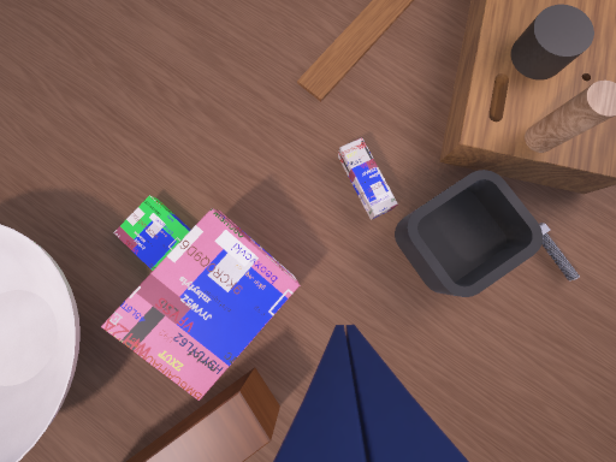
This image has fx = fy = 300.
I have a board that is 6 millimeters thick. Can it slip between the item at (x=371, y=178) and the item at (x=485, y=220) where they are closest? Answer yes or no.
Yes.
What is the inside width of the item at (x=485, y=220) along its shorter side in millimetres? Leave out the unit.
55
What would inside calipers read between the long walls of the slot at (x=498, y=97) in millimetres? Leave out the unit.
10
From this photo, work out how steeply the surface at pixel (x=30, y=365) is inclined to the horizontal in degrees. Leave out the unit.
0
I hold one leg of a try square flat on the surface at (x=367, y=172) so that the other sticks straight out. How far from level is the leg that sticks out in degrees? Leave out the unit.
90
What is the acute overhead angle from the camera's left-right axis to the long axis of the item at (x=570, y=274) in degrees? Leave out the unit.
58
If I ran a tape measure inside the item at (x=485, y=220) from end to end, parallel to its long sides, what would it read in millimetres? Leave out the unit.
65
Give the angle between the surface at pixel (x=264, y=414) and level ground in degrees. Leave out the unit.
90
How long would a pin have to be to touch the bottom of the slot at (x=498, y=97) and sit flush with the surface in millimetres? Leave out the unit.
12
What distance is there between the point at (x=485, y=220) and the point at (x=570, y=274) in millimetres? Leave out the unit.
72
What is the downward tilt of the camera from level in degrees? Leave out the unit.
82
